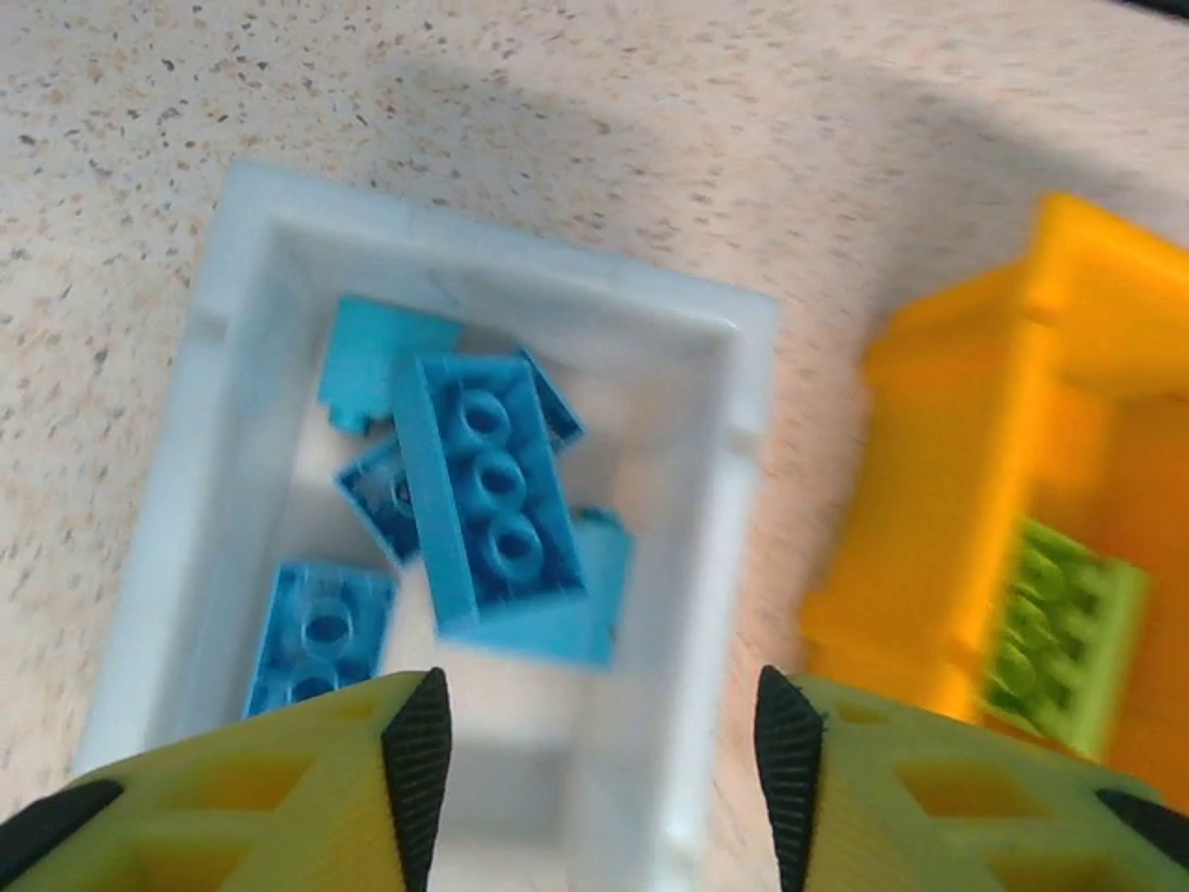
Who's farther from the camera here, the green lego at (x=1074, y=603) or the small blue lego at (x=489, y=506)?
green lego
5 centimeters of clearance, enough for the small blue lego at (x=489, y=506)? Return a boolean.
True
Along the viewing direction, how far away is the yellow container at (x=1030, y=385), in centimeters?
17.9
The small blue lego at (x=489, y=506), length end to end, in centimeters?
6.4
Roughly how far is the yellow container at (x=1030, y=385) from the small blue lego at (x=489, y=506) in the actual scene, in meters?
0.137
